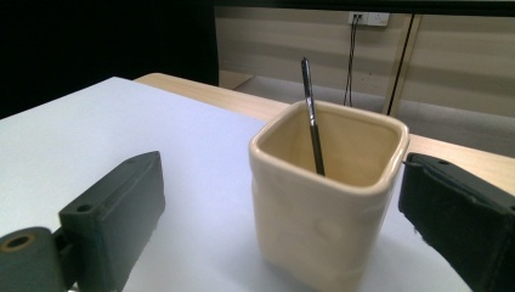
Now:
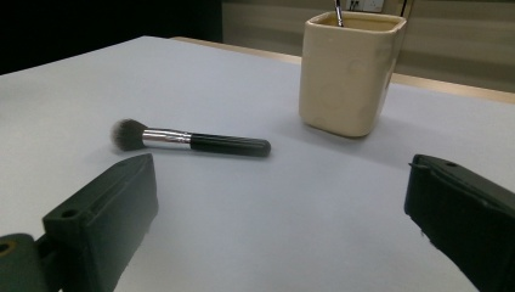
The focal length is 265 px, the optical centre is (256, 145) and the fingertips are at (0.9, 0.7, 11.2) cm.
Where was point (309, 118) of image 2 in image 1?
[271, 258]
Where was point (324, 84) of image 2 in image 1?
[285, 233]
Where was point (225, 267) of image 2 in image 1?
out of view
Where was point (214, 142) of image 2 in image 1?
out of view
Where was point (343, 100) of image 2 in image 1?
[312, 259]
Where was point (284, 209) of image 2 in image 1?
out of view
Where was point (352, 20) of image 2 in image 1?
[331, 115]
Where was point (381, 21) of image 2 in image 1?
[373, 123]
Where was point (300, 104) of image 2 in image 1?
[258, 237]
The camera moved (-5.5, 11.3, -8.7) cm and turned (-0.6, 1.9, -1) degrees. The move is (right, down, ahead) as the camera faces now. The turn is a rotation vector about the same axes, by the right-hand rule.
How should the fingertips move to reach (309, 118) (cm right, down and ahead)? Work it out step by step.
Same point in image 1: (271, 258)
Lens distortion: small
Without the rotation = (271, 258) rotated by (0.6, -1.9, 1) degrees = (260, 255)
Shift in y = 255 - 118 = 137 px
Pixels from centre = 255 - 145 = 110 px
Depth = (focal length · move down - pixels from centre · move ahead) / shift = (265 · 11.3 - 110 · (-8.7)) / 137 = (2994.5 - (-957)) / 137 = 3951.5 / 137 = 28.8 cm
Right of the camera = (x - centre x) · depth / focal length = (309 - 256) · 28.8 / 265 = 5.8 cm
Down from the camera = (y - centre y) · depth / focal length = (118 - 145) · 28.8 / 265 = -2.9 cm
Offset = (right, down, depth) - fingertips = (5.8, -2.9, 28.8) - (0.9, 0.7, 11.2) = (4.9, -3.6, 17.6) cm
Would closing now pinch that exact spot? no
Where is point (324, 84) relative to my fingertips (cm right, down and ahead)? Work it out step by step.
Same point in image 1: (285, 233)
Lens distortion: small
Without the rotation = (285, 233) rotated by (0.6, -1.9, 1) degrees = (275, 230)
Shift in y = 230 - 84 = 146 px
Pixels from centre = 230 - 145 = 85 px
Depth = (focal length · move down - pixels from centre · move ahead) / shift = (265 · 11.3 - 85 · (-8.7)) / 146 = (2994.5 - (-739.5)) / 146 = 3734 / 146 = 25.6 cm
Right of the camera = (x - centre x) · depth / focal length = (324 - 256) · 25.6 / 265 = 6.6 cm
Down from the camera = (y - centre y) · depth / focal length = (84 - 145) · 25.6 / 265 = -5.9 cm
Offset = (right, down, depth) - fingertips = (6.6, -5.9, 25.6) - (0.9, 0.7, 11.2) = (5.7, -6.6, 14.4) cm
Would closing now pinch that exact spot? no
